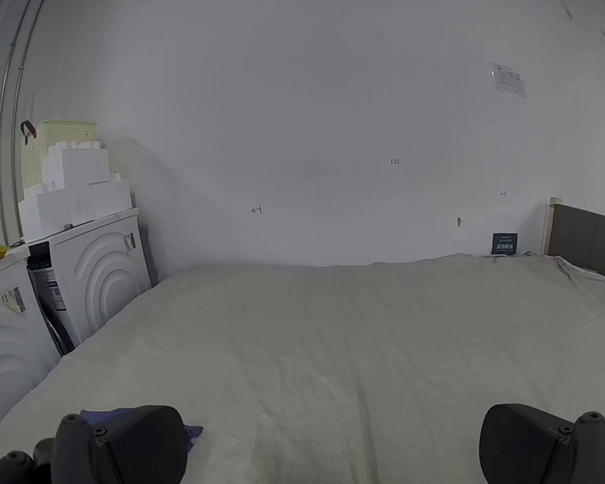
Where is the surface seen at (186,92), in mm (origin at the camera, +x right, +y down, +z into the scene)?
(-588, -752, 1144)

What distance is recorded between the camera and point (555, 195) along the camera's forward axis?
108.1cm

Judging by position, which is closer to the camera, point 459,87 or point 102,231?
point 102,231

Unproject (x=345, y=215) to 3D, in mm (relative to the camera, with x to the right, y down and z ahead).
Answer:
(194, -126, 1228)

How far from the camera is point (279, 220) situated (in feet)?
4.131

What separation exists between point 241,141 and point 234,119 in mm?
113

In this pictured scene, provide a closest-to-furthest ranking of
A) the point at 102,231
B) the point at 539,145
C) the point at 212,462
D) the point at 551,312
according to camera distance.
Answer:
the point at 212,462 < the point at 551,312 < the point at 102,231 < the point at 539,145

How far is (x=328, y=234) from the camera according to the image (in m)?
1.254

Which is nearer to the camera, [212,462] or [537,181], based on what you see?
[212,462]

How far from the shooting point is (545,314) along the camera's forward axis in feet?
1.869

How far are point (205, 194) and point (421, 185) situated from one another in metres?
1.033

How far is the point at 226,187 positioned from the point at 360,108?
715 millimetres

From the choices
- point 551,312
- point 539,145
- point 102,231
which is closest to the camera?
point 551,312

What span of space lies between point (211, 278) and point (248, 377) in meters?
0.667

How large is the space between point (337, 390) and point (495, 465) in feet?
1.488

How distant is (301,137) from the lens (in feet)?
3.828

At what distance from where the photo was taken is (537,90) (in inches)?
37.76

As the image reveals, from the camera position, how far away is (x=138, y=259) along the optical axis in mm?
1169

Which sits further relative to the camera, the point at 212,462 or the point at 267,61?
the point at 267,61

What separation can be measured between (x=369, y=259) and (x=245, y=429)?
1.013 meters

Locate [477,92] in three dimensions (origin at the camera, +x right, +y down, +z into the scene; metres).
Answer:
(0.842, -0.789, 1.029)

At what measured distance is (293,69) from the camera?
109.3cm

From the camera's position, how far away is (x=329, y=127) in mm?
1146
